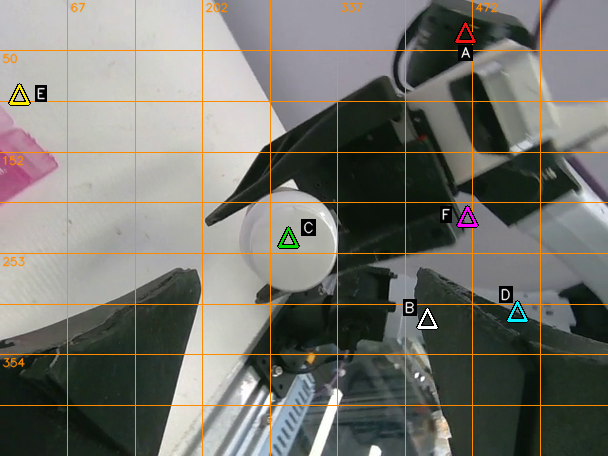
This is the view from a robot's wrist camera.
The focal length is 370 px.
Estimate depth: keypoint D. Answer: Approximately 40.4 cm
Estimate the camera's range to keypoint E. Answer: Approximately 31.4 cm
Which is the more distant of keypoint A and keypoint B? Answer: Keypoint A
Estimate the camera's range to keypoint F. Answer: Approximately 67.1 cm
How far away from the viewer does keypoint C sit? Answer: Approximately 16.3 cm
